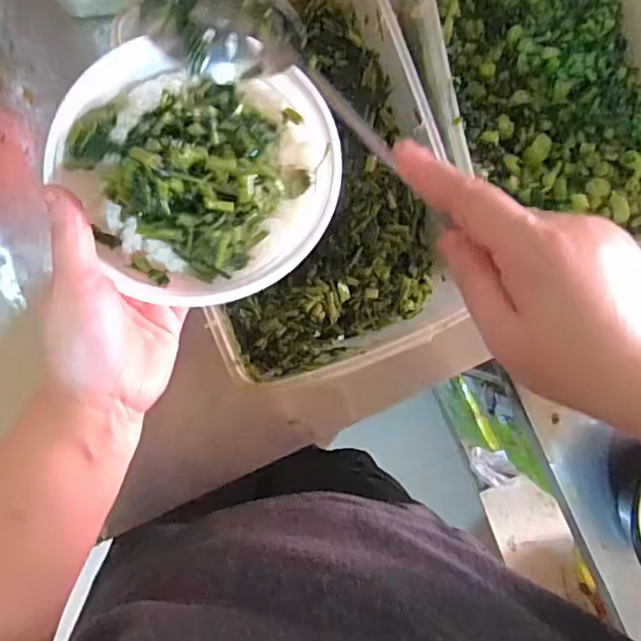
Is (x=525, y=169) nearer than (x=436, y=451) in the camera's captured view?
Yes

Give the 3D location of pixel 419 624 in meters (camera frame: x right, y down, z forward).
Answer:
(0.044, 0.133, 0.263)

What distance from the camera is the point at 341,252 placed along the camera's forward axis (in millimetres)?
475

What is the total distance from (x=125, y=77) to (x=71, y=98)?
0.034 m

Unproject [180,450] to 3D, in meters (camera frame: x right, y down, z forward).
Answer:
(-0.122, 0.112, 0.511)

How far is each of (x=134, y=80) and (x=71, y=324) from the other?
0.149 meters

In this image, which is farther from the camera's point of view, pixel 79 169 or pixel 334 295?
pixel 334 295

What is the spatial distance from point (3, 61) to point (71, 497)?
38.8 cm

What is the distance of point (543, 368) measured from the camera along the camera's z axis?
23.5cm

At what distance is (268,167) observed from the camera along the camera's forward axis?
1.104ft

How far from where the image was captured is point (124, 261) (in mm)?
336

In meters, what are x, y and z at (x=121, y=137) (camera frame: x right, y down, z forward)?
(-0.113, -0.104, 0.323)

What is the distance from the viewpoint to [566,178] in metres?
0.504

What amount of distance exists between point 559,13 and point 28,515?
23.11 inches

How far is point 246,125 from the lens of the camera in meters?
0.326

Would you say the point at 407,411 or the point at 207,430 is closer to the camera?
the point at 207,430

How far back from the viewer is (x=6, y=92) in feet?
1.612

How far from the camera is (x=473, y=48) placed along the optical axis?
0.519 metres

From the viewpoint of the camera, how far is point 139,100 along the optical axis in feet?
1.091

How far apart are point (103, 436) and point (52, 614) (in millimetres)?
98

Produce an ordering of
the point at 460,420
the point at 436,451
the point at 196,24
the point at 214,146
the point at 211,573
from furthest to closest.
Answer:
the point at 436,451
the point at 460,420
the point at 211,573
the point at 214,146
the point at 196,24

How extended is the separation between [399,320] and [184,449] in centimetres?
21.7

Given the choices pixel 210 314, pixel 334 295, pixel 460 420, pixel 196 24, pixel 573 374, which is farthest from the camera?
pixel 460 420
